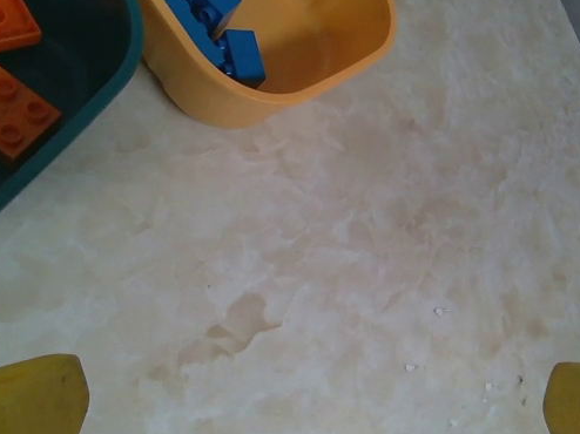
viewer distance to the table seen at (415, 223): 35.4cm
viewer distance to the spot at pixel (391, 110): 37.2cm
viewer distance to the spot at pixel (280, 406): 26.5cm
